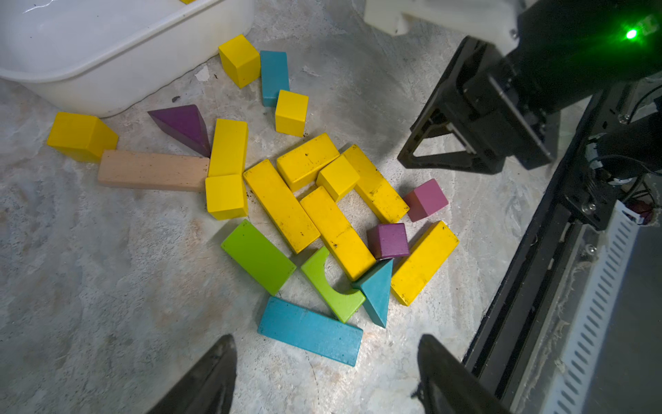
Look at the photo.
closer to gripper tips (the yellow block near 435,245, the purple triangle near 180,121): The yellow block
the teal block near 290,324 offset from the gripper tips along pointing direction: 8 cm
gripper lateral delta to the teal block near 290,324: 3 cm left
